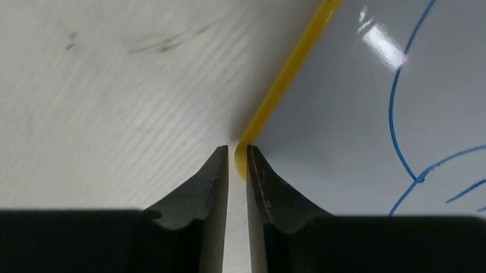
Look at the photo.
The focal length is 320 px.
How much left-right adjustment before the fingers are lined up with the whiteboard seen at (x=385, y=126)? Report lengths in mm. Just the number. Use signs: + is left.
-63
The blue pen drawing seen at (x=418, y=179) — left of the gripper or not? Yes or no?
no
